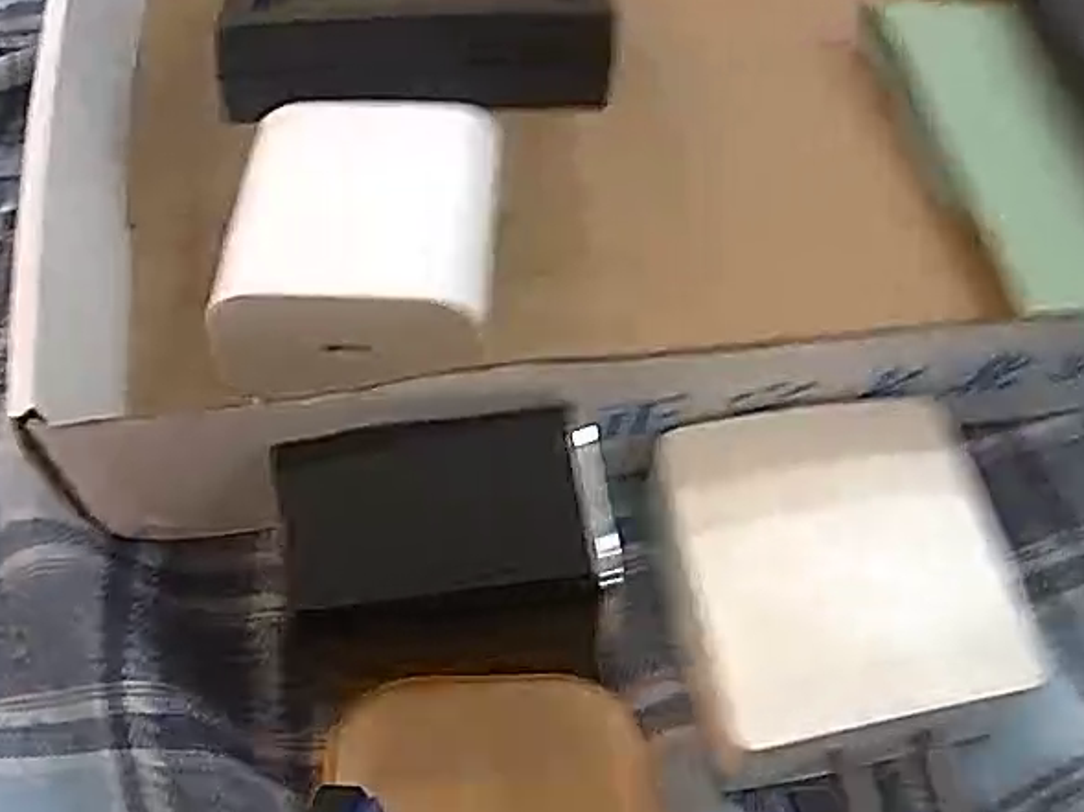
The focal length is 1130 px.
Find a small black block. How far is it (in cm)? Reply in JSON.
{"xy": [433, 509], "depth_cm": 13.9}
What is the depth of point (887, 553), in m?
0.151
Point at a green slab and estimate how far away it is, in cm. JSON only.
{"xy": [1013, 168], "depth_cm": 20.4}
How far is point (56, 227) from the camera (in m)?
0.148
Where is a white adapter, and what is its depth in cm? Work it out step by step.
Position in the image: (359, 260)
Edges: (219, 248), (493, 254)
Apparent size = √((493 − 219)² + (254 − 248)²) = 274 px
Physical size ≈ 4.1 cm
Distance from the camera = focal length × physical size / apparent size = 1130 × 4.1 / 274 = 16.9 cm
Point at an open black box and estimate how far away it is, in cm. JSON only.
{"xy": [415, 11], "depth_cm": 17.3}
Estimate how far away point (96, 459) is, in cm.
13.9
